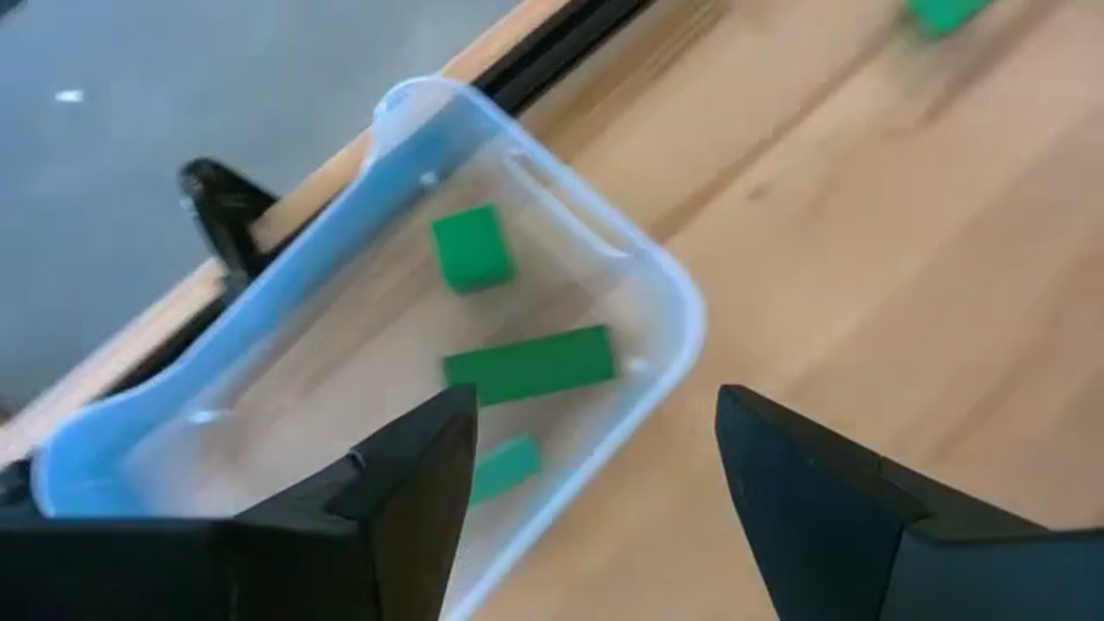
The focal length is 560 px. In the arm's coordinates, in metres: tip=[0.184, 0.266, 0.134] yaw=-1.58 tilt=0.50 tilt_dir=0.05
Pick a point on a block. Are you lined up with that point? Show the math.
Block: at (523, 370)
Spot straight below the gripper: (591, 407)
Error right in the picture ≈ -0.030 m
Error up in the picture ≈ 0.017 m
Picture right, in the arm's axes = (cos(yaw), sin(yaw)) = (cos(-1.58), sin(-1.58)) = (-0.009, -1.000)
Picture up, in the arm's axes = (-sin(yaw), cos(yaw)) = (1.000, -0.009)
Move = error right × picture right + error up × picture up = -0.030 × (-0.009, -1.000) + 0.017 × (1.000, -0.009) = (0.017, 0.030) m
Goal = tip + move = (0.184, 0.266) + (0.017, 0.030) = (0.201, 0.296) m
Distance to move = √(0.017² + 0.030²) = 0.034 m
Lined up (within 0.02 m)? 0.034 ≥ 0.02, so no
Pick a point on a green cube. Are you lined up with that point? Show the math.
Green cube: at (508, 464)
Spot straight below the gripper: (591, 407)
Error right in the picture ≈ -0.039 m
Error up in the picture ≈ -0.026 m
Picture right, in the arm's axes = (cos(yaw), sin(yaw)) = (cos(-1.58), sin(-1.58)) = (-0.009, -1.000)
Picture up, in the arm's axes = (-sin(yaw), cos(yaw)) = (1.000, -0.009)
Move = error right × picture right + error up × picture up = -0.039 × (-0.009, -1.000) + (-0.026) × (1.000, -0.009) = (-0.026, 0.039) m
Goal = tip + move = (0.184, 0.266) + (-0.026, 0.039) = (0.158, 0.305) m
Distance to move = √((-0.026)² + 0.039²) = 0.047 m
Lined up (within 0.02 m)? 0.047 ≥ 0.02, so no
